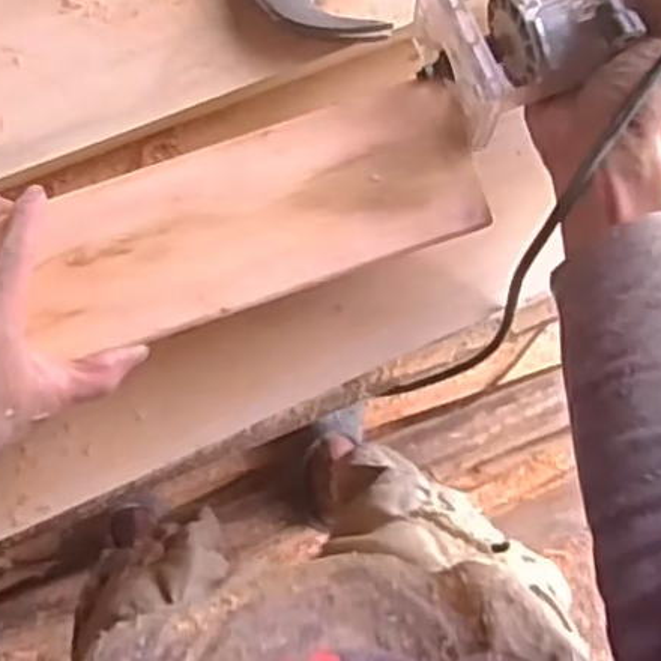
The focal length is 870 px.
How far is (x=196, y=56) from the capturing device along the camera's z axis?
54.2 centimetres

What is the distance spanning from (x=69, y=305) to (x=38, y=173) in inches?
4.31

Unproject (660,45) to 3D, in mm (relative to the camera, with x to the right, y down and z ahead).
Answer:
(169, -149, 462)

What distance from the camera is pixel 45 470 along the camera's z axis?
22.31 inches

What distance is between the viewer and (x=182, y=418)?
58.3 centimetres

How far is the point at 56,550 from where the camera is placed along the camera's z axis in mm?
1372

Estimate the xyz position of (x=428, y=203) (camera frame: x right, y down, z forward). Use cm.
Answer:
(5.5, -7.5, 51.2)

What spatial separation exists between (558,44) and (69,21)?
30.6 centimetres

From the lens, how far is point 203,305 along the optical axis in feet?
1.64

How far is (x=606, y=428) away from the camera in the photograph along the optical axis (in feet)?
1.49

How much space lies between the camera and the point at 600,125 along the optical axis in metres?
0.48

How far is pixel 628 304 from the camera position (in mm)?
462

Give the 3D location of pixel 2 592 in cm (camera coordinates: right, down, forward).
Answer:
(-50.9, 39.9, 136.0)

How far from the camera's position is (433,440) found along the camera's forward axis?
4.669 ft

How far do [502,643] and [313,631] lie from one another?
10.0cm
